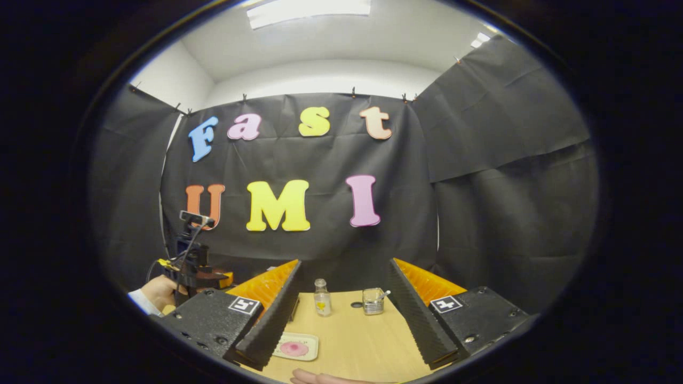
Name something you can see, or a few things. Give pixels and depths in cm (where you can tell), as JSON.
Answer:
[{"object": "table", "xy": [352, 341]}, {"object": "bottle", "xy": [321, 297], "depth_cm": 51.2}]

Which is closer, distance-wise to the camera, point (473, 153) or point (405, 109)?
point (473, 153)

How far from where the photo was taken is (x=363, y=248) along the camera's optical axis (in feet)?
2.744

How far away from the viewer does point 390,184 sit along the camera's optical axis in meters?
0.914

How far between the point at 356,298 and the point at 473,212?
2.322 feet

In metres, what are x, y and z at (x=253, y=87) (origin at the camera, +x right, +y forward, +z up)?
(-0.709, 0.953, 0.973)

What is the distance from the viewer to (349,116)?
3.208 feet

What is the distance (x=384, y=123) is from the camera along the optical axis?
3.251ft

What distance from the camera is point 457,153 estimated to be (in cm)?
72.0

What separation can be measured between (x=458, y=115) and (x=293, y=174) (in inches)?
38.29

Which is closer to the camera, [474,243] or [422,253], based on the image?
[474,243]

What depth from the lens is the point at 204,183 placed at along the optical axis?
0.783 metres

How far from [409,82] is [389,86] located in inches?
10.00

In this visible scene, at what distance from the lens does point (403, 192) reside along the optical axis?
90.7 cm

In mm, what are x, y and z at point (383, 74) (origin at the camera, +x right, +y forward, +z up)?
(362, 1149, 1243)

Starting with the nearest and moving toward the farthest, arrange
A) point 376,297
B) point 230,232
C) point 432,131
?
point 376,297 → point 230,232 → point 432,131

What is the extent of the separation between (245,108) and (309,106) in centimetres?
47.0

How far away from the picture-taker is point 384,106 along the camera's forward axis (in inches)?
40.24
